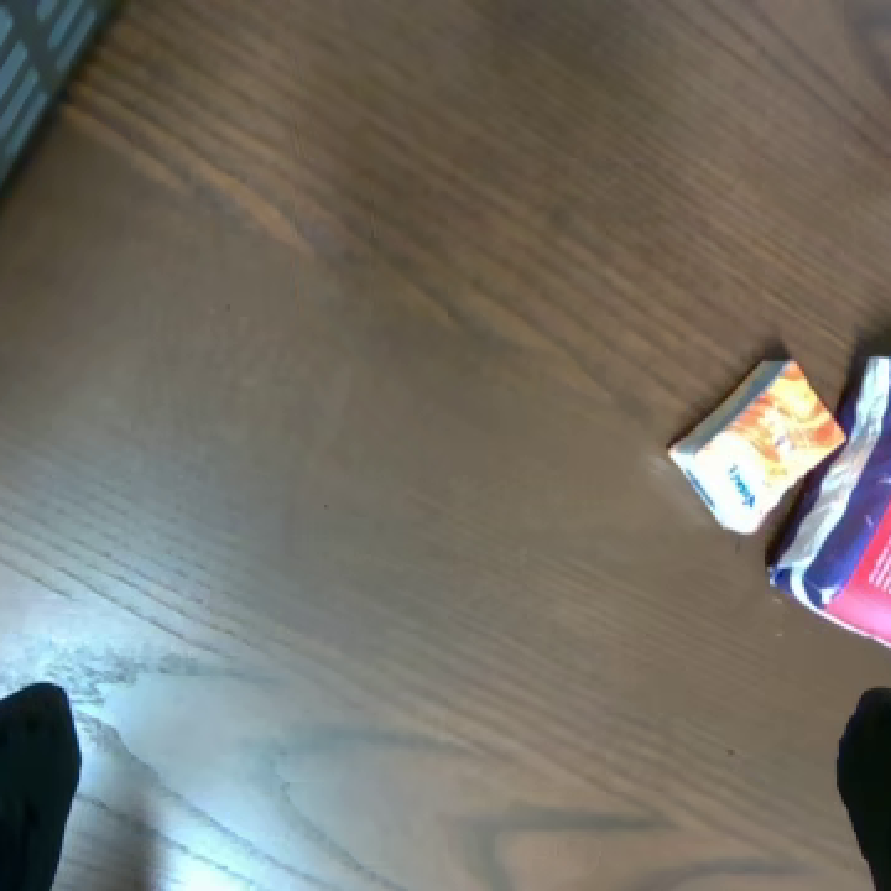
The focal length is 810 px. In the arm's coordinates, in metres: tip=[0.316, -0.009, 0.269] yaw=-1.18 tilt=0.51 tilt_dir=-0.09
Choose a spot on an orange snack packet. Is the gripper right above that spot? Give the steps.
Orange snack packet: pixel (770, 434)
Spot straight below the gripper: (295, 517)
Offset right in the picture ≈ 0.221 m
Offset up in the picture ≈ 0.040 m
Picture right, in the arm's axes = (cos(yaw), sin(yaw)) = (cos(-1.18), sin(-1.18)) = (0.381, -0.925)
Picture up, in the arm's axes = (-sin(yaw), cos(yaw)) = (0.925, 0.381)
Move = offset right × picture right + offset up × picture up = 0.221 × (0.381, -0.925) + 0.040 × (0.925, 0.381) = (0.121, -0.189) m
New position = tip + move = (0.316, -0.009) + (0.121, -0.189) = (0.437, -0.198) m
Length of the move = √(0.121² + (-0.189)²) = 0.224 m
Lined up (within 0.02 m)? 0.224 ≥ 0.02, so no
